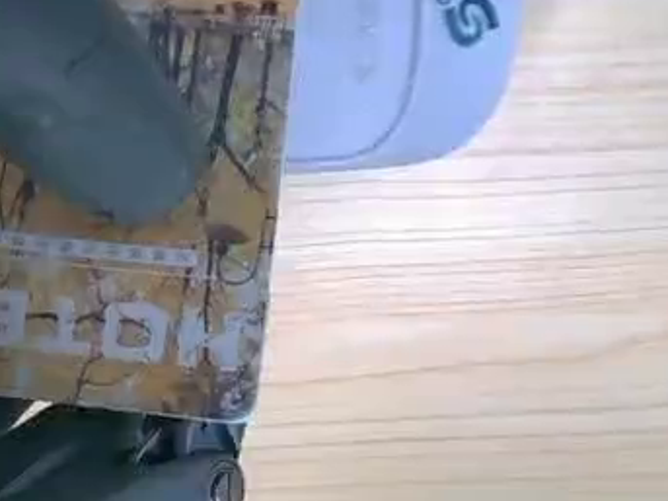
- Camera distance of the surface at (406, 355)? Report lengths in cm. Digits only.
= 24.9
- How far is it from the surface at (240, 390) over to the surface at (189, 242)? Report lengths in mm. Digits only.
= 22
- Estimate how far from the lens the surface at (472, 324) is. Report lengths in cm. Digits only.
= 24.5
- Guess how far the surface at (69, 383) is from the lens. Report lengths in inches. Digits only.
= 4.5
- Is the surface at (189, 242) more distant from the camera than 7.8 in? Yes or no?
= No
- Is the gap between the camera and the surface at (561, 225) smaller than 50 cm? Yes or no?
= Yes
